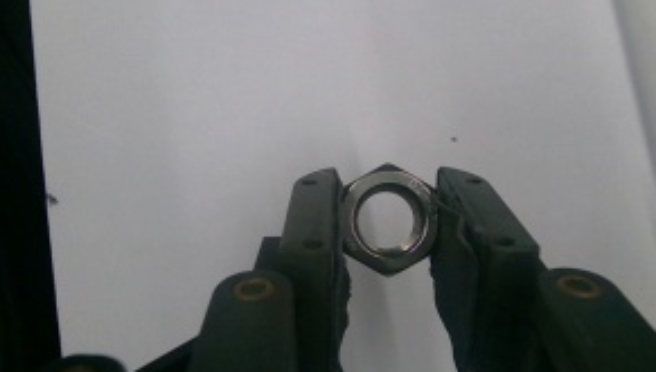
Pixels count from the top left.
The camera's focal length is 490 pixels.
> Depth reading at the steel hex nut at column 386, row 222 (m)? Digits only.
0.126
> How far is the point at column 506, row 325 from me, looking through this camera (m)? Digits only.
0.072
> i need the depth for the point at column 61, row 109
In m, please. Digits only.
0.142
> The point at column 501, row 64 — depth (m)? Digits only.
0.142
> distance from camera to the point at column 467, row 244 (m)? Digits only.
0.077
> Say whether the point at column 492, row 260 is located less than 0.05 m from the camera that shot this. Return a boolean.
False
> How far away does the point at column 174, row 131 sit from the point where this was shot (m)? Digits only.
0.141
